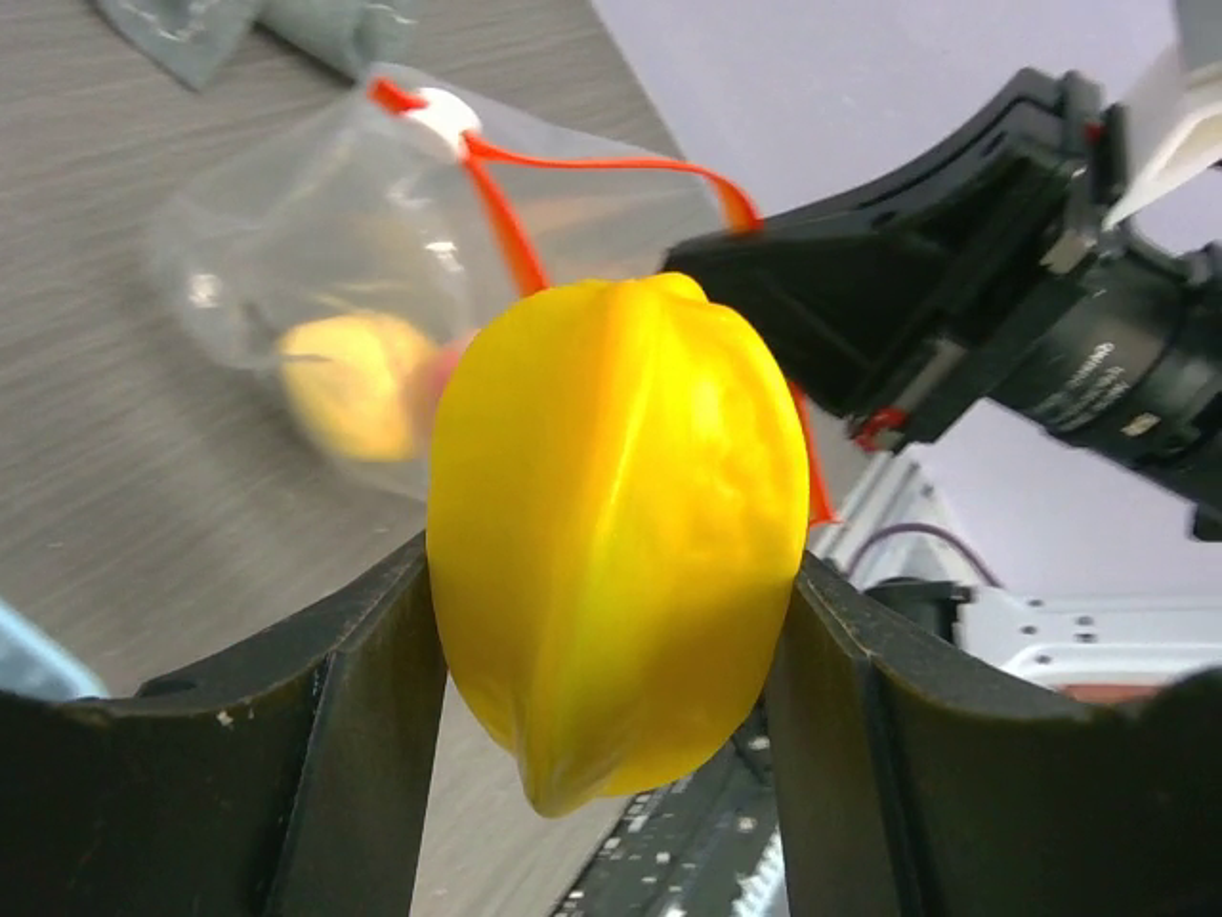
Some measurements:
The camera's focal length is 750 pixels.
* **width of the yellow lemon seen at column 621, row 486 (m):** 0.06
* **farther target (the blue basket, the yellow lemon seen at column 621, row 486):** blue basket
